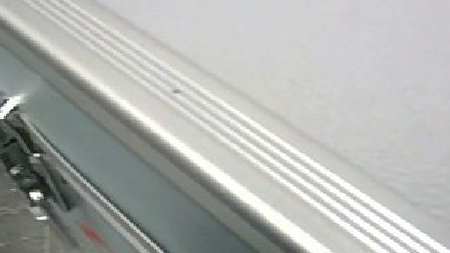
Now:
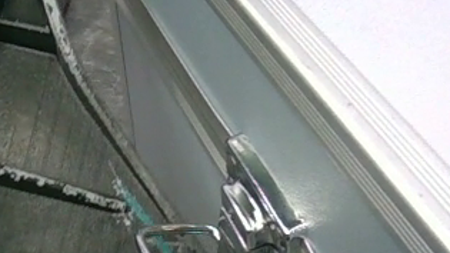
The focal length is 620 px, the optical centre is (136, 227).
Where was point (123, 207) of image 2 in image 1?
moved
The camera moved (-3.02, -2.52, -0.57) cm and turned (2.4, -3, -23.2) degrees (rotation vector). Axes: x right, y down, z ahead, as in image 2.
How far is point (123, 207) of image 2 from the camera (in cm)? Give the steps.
In image 1: it moved, so can't triangulate
Depth ≈ 16.1 cm
